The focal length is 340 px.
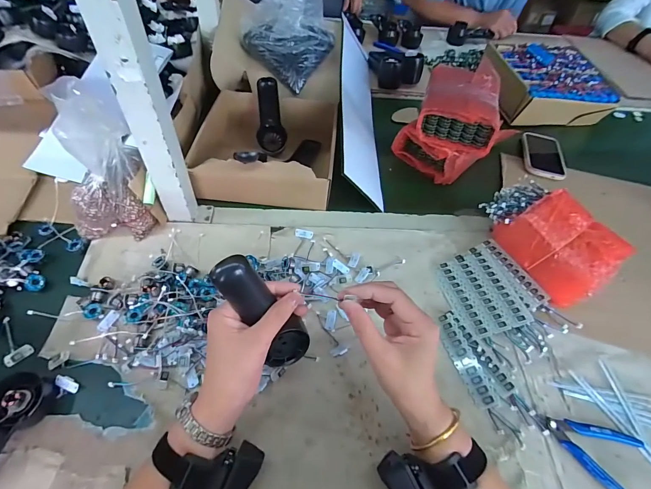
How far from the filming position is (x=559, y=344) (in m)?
0.497

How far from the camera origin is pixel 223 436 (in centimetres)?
32.4

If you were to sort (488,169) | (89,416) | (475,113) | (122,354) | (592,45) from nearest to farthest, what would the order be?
(89,416)
(122,354)
(475,113)
(488,169)
(592,45)

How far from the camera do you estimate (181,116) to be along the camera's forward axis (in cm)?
60.5

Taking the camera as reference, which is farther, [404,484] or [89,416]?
[89,416]

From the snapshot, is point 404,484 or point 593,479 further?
point 593,479

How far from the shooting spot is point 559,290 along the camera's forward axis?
52.0 cm

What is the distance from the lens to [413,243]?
582 millimetres

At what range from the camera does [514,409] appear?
1.433 ft

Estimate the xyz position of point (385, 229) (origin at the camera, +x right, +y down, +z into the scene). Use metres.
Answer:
(0.104, -0.026, 0.590)

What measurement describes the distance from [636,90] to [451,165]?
35.30 inches

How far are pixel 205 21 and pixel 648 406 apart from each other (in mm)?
1009

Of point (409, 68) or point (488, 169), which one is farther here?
point (409, 68)

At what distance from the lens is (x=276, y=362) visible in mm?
378

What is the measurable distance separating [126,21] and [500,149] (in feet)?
2.479

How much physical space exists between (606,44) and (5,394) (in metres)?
1.855

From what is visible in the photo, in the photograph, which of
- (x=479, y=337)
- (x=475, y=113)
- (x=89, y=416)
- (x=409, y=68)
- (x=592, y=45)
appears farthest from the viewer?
(x=592, y=45)

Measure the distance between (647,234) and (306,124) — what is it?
2.541ft

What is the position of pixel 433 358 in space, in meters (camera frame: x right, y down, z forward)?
(0.105, 0.111, 0.332)

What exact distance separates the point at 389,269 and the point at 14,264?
1.839 feet

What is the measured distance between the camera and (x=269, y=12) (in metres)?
0.729

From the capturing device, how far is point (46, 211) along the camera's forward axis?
0.567 meters

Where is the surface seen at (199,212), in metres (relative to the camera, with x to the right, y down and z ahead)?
(-0.220, -0.056, 0.579)
